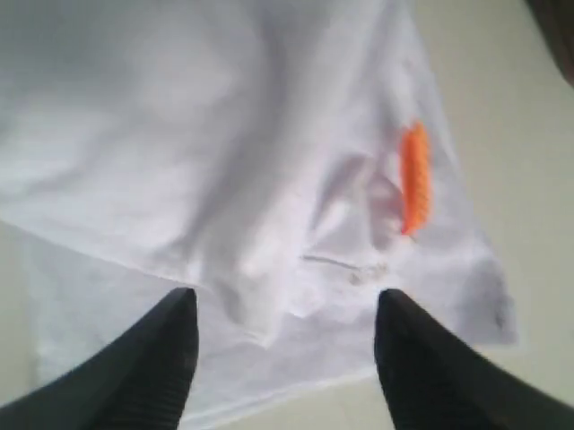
Looking at point <529, 206> and point <151, 69>, the camera sits closer to point <151, 69>.
Relative to the camera, point <245, 205> sits at a depth of 204 mm.
In the real scene, point <245, 205> and point <151, 69> are separated by 78 mm, point to point.
Point <404, 37> appears at a camera distance of 243 mm.
Looking through the camera, point <363, 261> is about 222 mm away.
Point <114, 336> appears at a camera distance of 195 mm.
The camera's distance to point <209, 73> comes out to 212 mm.
From point <209, 73> to point <363, 261> it is 119 mm.
